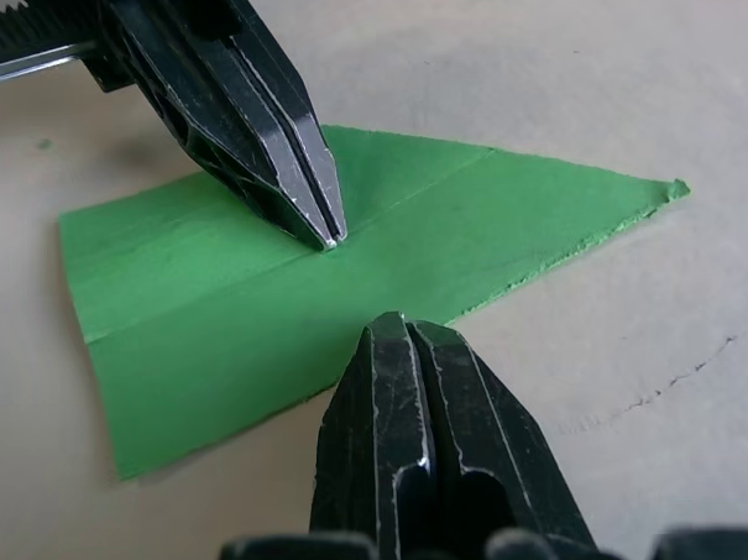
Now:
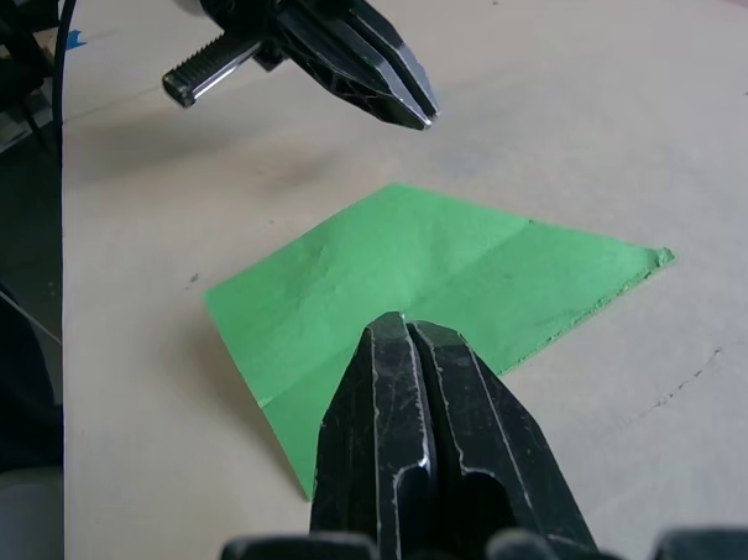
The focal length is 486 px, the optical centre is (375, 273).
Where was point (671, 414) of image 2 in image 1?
[657, 422]
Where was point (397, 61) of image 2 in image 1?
moved
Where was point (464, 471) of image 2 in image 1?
on the gripper
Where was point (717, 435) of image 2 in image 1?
[716, 460]
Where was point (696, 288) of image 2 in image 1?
[712, 248]
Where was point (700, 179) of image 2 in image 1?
[735, 106]
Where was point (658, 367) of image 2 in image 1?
[648, 351]
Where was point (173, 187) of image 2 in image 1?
hidden
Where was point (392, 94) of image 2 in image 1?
moved
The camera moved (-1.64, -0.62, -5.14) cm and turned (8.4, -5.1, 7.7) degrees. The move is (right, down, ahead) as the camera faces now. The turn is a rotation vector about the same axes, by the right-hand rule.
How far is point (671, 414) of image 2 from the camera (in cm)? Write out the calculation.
In image 1: (657, 422)
Lens distortion: small
Corrected for the turn = (657, 422) rotated by (-8.4, 5.1, -7.7) degrees = (761, 468)
Shift in x = 761 − 671 = 90 px
Pixels from centre = 761 − 375 = 386 px
Depth = (focal length × move right − pixels from centre × move ahead) / shift = (486 × (-1.64) − 386 × (-5.14)) / 90 = (-797.04 − (-1984.04)) / 90 = 1187 / 90 = 13.2 cm
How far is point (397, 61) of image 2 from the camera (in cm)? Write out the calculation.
In image 1: it moved, so can't triangulate
Depth by eye ≈ 18.4 cm
